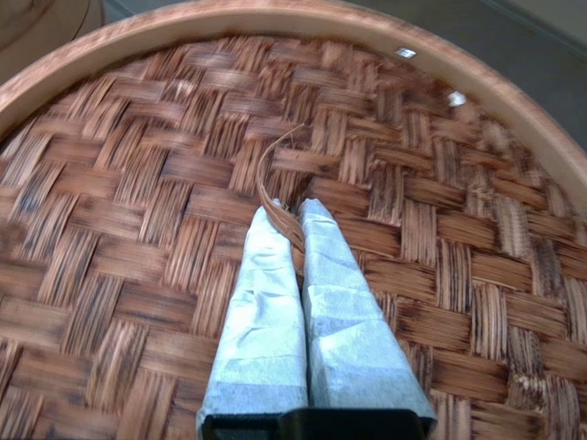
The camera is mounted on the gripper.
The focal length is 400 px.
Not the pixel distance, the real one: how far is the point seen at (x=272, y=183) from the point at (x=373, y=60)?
The distance is about 0.084 m.
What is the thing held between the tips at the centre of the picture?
It's a small, thin brown object with a curved, tail-like end.
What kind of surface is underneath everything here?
A brown woven surface with a raised rim
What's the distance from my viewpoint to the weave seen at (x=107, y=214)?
Maybe 0.147 m.
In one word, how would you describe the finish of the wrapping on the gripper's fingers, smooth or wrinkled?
Wrinkled
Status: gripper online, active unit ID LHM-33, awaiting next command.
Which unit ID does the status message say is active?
LHM-33
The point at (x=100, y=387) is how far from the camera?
It's roughly 0.123 m from the lens.
